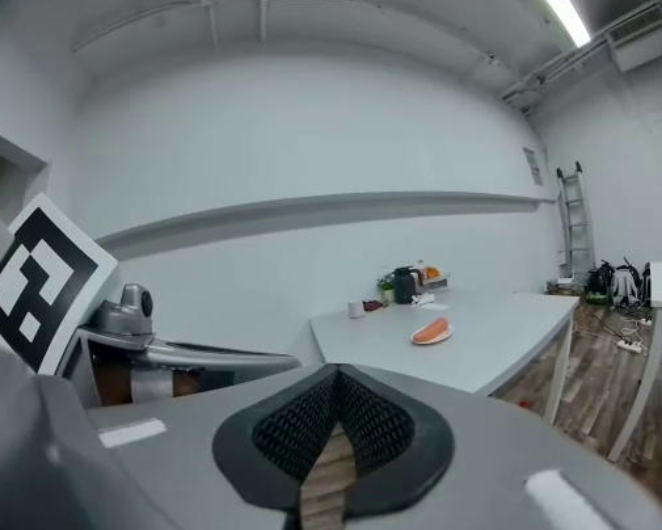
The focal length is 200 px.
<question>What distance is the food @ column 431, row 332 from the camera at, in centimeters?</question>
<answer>Approximately 59.2 centimeters.</answer>
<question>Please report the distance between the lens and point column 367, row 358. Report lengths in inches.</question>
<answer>It's 22.9 inches away.</answer>
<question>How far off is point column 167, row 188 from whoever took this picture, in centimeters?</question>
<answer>The camera is 97.8 centimeters from point column 167, row 188.</answer>
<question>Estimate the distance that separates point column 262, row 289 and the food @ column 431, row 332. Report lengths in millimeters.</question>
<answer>Roughly 961 millimeters.</answer>
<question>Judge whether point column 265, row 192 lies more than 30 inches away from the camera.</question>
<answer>yes</answer>
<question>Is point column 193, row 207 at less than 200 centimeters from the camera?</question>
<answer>yes</answer>
